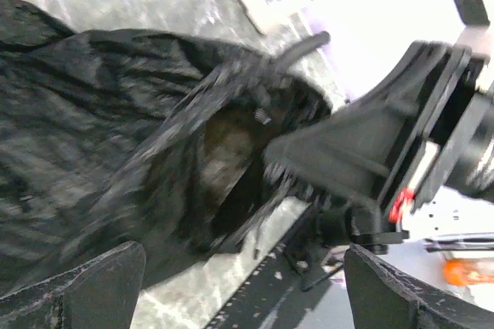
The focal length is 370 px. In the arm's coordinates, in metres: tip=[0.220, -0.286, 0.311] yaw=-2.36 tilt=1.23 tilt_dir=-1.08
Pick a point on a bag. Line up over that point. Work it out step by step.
Bag: pixel (84, 138)
Where the gripper would land: (68, 275)
Offset right in the picture: about -0.004 m
Offset up in the picture: about 0.148 m
Picture right, in the arm's axes = (cos(yaw), sin(yaw)) = (cos(-2.36), sin(-2.36)) = (-0.710, -0.704)
Picture up, in the arm's axes = (-sin(yaw), cos(yaw)) = (0.704, -0.710)
Move = offset right * picture right + offset up * picture up = -0.004 * (-0.710, -0.704) + 0.148 * (0.704, -0.710) = (0.107, -0.102) m
Goal = tip + move = (0.220, -0.286) + (0.107, -0.102) = (0.327, -0.388) m
Length of the move = sqrt(0.107^2 + (-0.102)^2) = 0.148 m
Already lined up (within 0.02 m)? 0.148 >= 0.02, so no
